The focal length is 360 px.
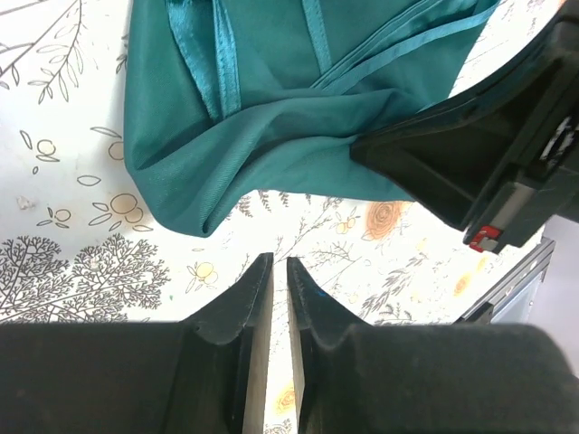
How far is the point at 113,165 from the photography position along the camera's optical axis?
152mm

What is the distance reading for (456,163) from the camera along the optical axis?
0.588 ft

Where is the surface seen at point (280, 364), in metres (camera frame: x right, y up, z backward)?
(-0.001, -0.112, -0.274)

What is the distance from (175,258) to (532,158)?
0.172 metres

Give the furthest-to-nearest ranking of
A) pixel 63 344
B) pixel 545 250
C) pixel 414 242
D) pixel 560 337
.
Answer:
pixel 560 337 > pixel 545 250 > pixel 414 242 > pixel 63 344

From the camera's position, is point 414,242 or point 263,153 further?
point 414,242

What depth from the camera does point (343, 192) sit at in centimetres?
22.6

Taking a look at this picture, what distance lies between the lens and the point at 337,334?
0.231 ft

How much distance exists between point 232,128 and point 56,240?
0.293ft

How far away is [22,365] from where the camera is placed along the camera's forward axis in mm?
31

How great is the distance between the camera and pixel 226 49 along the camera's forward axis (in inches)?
5.98

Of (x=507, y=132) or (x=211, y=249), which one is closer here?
(x=507, y=132)

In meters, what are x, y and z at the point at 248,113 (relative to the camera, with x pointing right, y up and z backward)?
(-0.016, 0.049, -0.162)

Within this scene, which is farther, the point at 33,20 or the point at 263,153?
the point at 263,153

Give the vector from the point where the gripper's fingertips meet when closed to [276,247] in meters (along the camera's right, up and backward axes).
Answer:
(-0.002, 0.001, -0.077)

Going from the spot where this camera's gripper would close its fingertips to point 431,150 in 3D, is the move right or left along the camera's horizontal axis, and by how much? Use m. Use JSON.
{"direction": "right", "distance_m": 0.079}

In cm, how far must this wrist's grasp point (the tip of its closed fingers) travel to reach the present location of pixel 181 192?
5.2

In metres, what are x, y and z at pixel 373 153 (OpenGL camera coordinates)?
(0.054, 0.040, -0.209)

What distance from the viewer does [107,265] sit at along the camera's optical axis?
0.166 meters

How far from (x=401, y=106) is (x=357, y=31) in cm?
5.3

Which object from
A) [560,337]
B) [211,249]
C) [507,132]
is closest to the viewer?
[507,132]

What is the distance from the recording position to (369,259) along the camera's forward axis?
0.962 feet

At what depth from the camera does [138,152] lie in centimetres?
14.6

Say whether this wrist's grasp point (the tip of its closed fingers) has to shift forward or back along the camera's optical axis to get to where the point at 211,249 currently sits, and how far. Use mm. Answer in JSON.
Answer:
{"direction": "forward", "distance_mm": 48}

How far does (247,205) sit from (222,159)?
0.053 metres

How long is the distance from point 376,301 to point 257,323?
10.37 inches

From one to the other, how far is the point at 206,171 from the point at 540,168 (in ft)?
0.464
